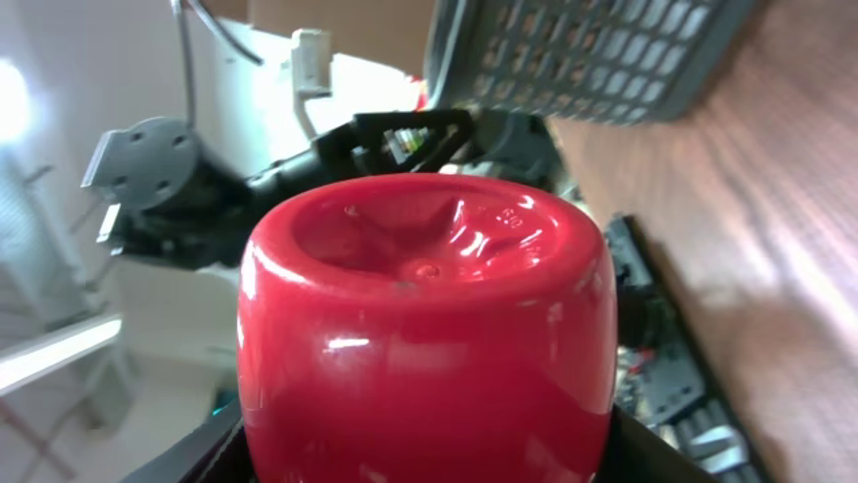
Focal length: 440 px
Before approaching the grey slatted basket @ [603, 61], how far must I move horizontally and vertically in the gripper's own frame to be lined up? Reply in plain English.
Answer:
The alignment correction needed for the grey slatted basket @ [603, 61] in gripper coordinates is 0.177 m right and 0.055 m up.
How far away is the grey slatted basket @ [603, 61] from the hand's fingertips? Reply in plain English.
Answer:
The distance separating the grey slatted basket from the fingertips is 0.439 m.
